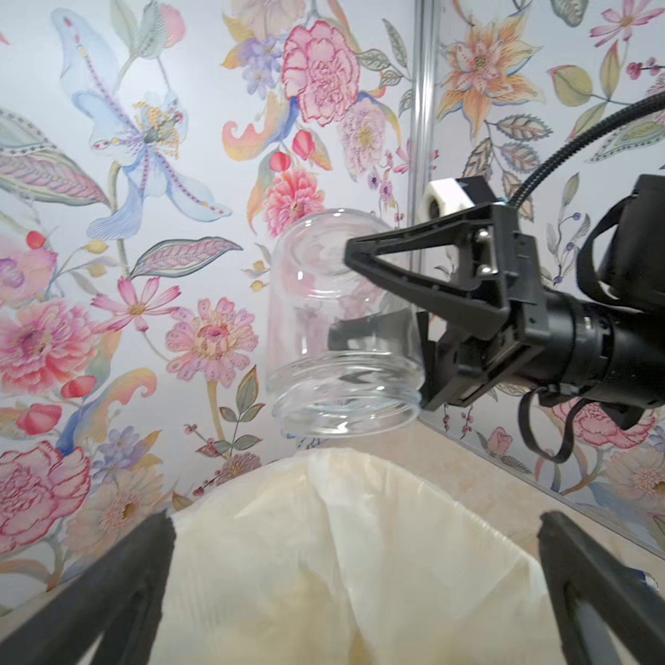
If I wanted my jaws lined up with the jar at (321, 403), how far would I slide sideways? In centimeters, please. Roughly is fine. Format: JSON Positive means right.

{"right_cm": -2}

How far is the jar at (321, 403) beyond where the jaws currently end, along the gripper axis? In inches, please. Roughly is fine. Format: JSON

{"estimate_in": 3}

